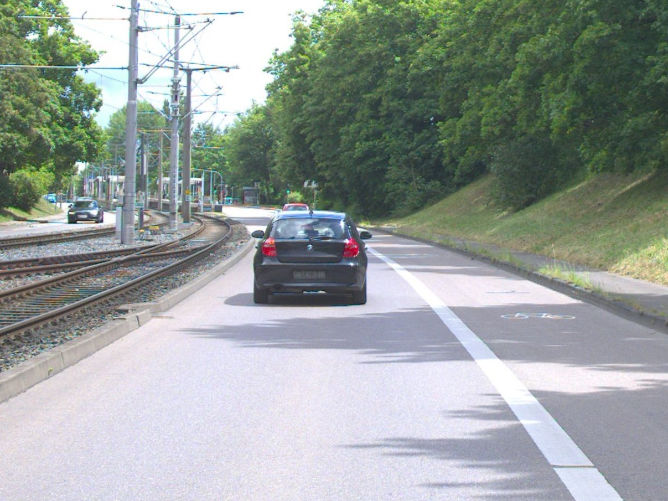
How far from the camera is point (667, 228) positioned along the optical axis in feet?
142

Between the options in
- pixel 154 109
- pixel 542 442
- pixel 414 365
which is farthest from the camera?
pixel 154 109

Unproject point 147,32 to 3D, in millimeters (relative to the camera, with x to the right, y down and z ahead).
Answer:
(-6159, -7175, 62939)

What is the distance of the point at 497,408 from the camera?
46.7 feet

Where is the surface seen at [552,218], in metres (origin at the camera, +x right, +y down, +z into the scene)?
(7.34, -1.07, 63.57)

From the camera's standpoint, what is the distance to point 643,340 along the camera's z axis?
70.3 ft

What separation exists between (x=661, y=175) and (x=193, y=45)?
1595 centimetres

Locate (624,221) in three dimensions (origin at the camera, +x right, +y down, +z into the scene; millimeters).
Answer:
(7662, -749, 49916)

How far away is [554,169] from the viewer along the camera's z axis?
239 feet

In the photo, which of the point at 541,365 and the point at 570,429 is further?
the point at 541,365

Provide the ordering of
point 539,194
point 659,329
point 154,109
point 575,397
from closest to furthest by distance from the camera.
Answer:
point 575,397 < point 659,329 < point 154,109 < point 539,194

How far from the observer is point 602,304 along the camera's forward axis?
28.9 meters

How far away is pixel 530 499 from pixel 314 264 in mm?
17715

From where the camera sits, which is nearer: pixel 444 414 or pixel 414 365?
pixel 444 414

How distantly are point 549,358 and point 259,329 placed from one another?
5.26 meters

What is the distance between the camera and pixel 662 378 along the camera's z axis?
16548 mm

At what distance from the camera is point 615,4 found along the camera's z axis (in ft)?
165

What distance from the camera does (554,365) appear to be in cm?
1796

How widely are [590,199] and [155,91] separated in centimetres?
1500

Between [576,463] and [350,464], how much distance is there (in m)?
1.33

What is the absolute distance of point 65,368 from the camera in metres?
16.4

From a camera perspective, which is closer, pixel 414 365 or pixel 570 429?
pixel 570 429

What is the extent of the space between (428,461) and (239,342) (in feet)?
32.2
